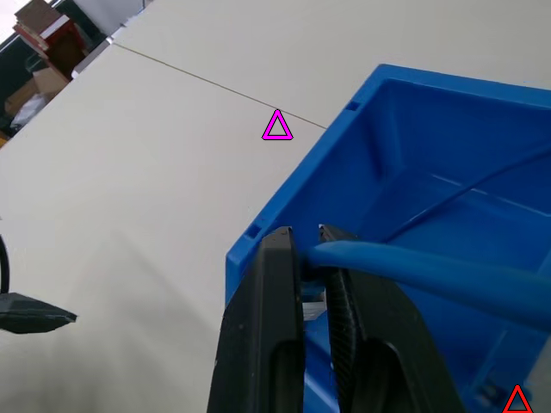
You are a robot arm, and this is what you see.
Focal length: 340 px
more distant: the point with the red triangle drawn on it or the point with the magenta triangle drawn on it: The point with the magenta triangle drawn on it.
